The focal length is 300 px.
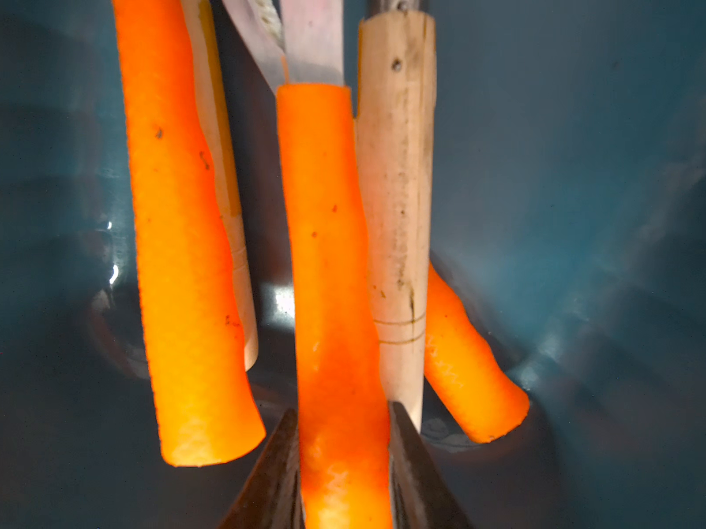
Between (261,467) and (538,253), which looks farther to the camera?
(538,253)

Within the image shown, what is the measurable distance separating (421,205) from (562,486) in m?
0.13

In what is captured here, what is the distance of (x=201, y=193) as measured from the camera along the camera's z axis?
86 mm

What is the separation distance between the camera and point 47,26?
3.61 inches

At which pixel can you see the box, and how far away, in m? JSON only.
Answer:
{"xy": [620, 183], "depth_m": 0.119}

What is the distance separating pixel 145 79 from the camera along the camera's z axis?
77mm

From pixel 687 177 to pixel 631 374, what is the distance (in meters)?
0.07

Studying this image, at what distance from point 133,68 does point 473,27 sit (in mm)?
106

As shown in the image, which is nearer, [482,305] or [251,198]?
[251,198]

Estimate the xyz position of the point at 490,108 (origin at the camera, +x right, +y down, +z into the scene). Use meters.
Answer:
(0.051, -0.054, 0.109)

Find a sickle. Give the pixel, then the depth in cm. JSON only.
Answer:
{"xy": [325, 229], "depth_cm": 7.5}

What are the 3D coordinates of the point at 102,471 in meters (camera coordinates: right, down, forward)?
(-0.091, 0.070, 0.107)

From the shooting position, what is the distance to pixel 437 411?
0.505 ft

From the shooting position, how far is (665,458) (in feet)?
0.33

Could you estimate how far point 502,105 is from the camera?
0.11 m

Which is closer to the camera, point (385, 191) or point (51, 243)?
point (385, 191)

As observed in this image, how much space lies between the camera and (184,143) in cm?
8.2

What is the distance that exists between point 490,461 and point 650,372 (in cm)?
7.6

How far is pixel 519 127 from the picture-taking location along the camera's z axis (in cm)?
11.2
